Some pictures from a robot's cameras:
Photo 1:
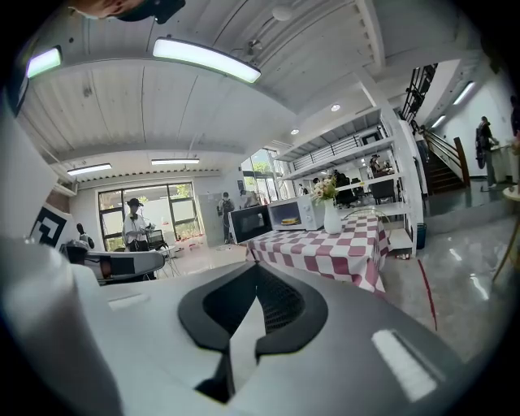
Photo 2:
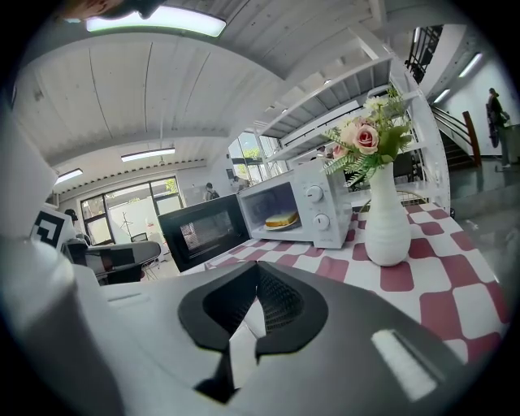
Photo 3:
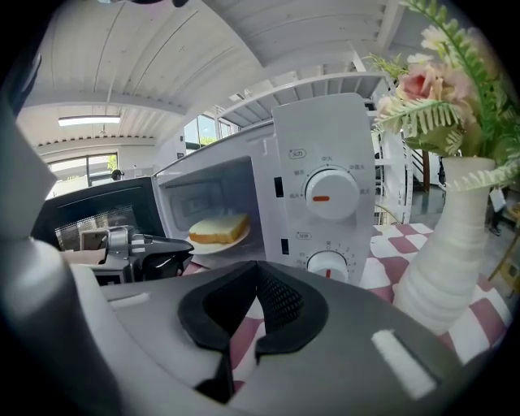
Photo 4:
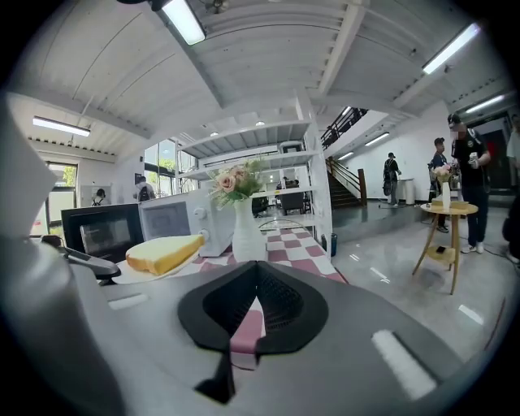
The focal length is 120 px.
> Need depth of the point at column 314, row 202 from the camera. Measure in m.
1.8
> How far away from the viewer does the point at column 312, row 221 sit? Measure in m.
1.5
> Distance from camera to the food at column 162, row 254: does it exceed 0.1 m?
Yes
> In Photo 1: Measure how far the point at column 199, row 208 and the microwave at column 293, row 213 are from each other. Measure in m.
3.7
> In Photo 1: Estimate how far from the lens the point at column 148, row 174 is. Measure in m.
3.3
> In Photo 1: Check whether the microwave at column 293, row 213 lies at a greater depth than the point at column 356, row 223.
Yes
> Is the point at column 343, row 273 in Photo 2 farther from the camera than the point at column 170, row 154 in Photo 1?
No
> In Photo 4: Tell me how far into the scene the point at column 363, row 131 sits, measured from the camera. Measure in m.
2.8
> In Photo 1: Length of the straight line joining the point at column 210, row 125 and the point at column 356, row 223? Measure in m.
2.9
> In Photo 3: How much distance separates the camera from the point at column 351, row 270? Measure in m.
0.1
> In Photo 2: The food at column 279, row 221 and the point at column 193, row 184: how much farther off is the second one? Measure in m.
3.5
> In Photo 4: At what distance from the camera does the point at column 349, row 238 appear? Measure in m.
1.9
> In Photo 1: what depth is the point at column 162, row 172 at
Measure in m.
3.6
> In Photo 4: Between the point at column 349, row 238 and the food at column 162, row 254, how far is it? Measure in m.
2.6
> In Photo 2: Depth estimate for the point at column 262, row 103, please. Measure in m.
2.0
